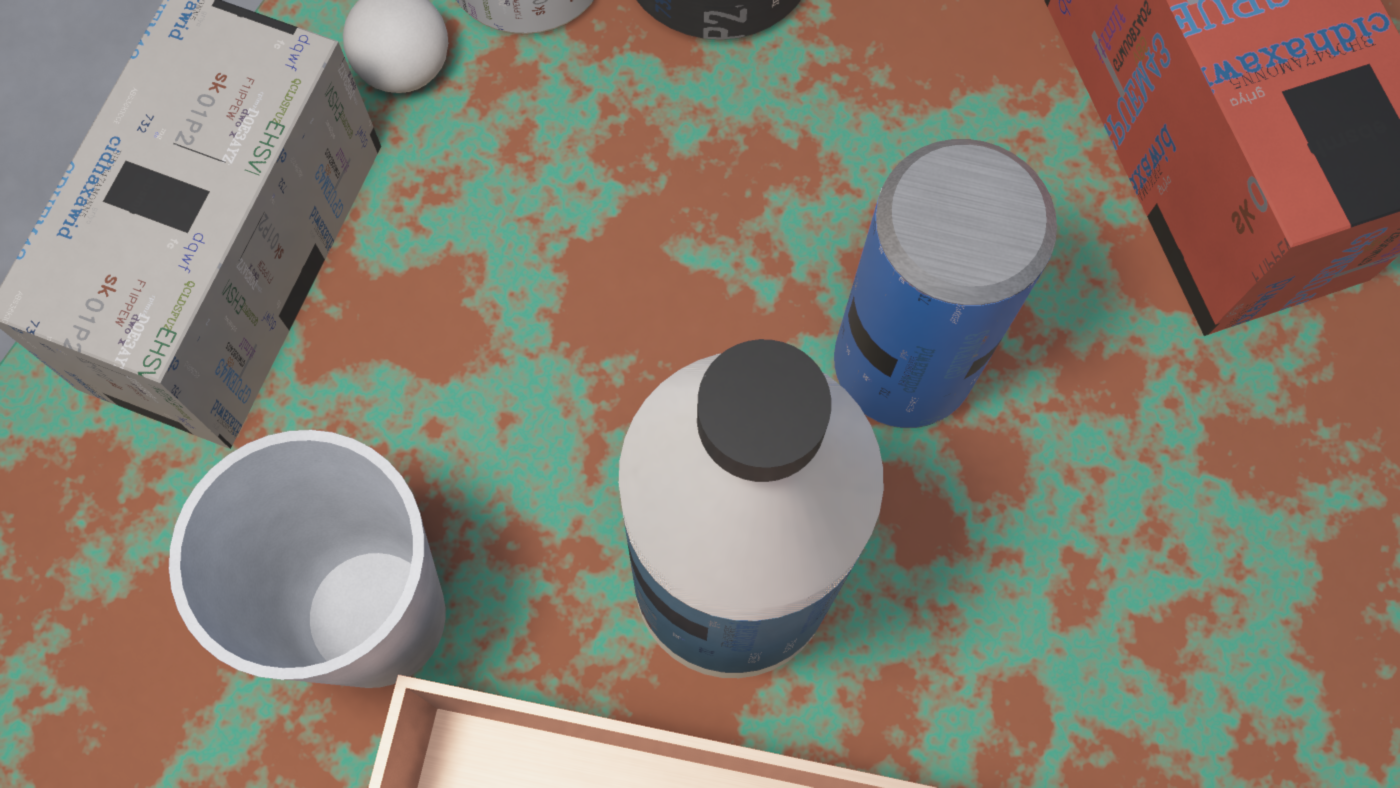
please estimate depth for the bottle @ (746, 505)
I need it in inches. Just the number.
14.0
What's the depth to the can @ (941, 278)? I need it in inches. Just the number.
16.8
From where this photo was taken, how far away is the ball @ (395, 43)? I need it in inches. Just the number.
22.0
